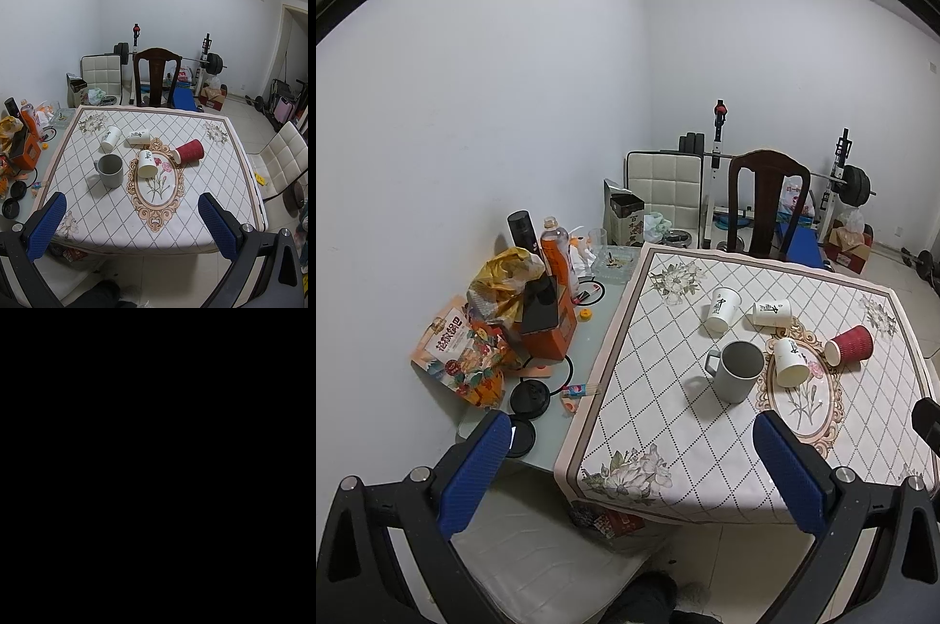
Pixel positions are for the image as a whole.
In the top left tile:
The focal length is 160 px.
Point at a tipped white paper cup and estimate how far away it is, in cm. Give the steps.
Pixel: (146, 165)
Endpoints: (146, 150), (148, 178)
Size in pixels = √((148 − 146)² + (178 − 150)²) = 28 px
Real size ≈ 10.6 cm
Distance from the camera = focal length × real size ÷ size in pixels = 160 × 10.6 ÷ 28 = 60.6 cm
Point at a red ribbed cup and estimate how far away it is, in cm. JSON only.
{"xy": [188, 151], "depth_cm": 59.8}
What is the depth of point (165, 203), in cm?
52.8
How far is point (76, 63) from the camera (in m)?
1.315
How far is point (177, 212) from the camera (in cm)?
50.4
